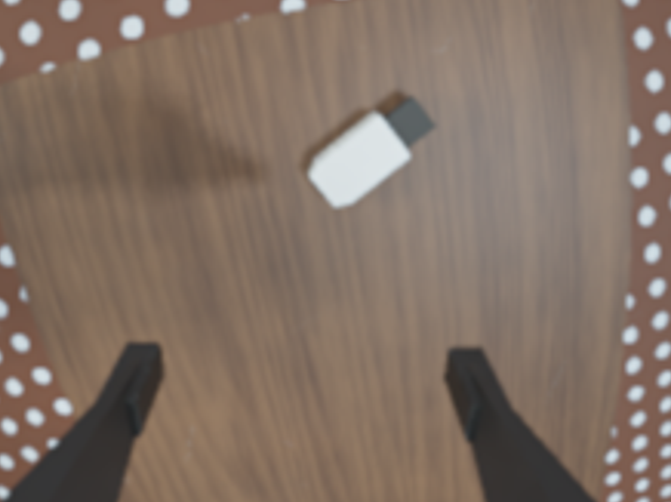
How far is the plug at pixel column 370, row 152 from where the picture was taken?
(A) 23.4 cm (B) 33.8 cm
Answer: A
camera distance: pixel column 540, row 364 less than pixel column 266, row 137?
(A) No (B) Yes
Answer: A
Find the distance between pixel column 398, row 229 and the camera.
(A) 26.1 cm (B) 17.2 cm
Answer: A
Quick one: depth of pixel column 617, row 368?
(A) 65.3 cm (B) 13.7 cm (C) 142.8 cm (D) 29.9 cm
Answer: D
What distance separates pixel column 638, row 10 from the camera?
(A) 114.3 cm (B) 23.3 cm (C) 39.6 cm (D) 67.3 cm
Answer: B
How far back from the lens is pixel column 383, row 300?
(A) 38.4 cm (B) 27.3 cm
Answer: B
